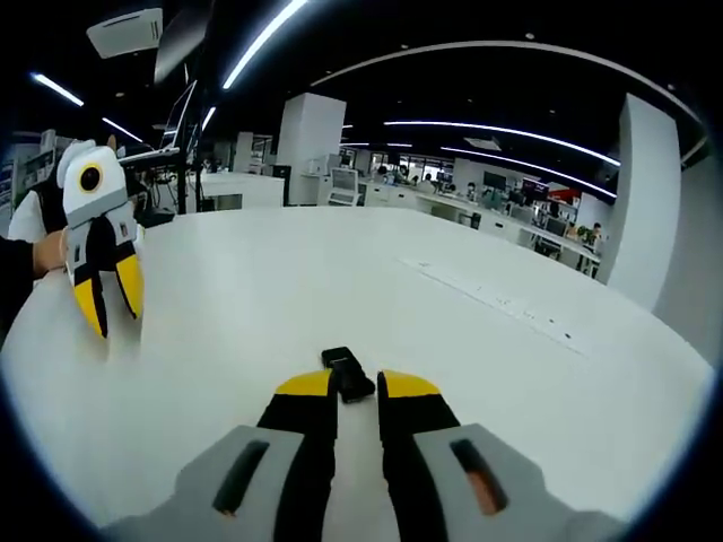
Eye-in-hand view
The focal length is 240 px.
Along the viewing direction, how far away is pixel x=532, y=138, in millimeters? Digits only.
3121
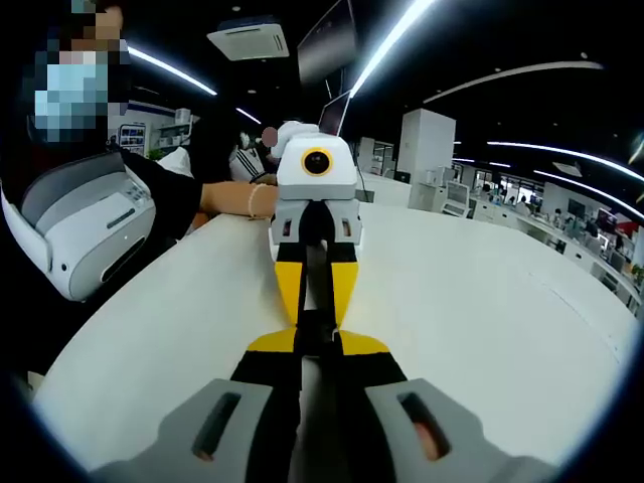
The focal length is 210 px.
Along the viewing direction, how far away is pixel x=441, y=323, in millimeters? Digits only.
143
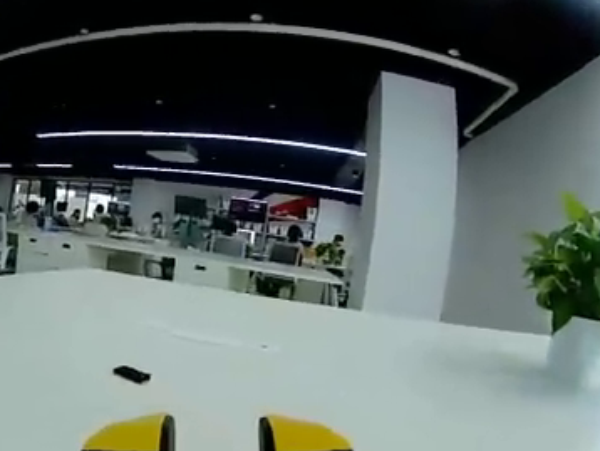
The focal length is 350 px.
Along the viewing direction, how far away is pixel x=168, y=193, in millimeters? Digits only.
4599
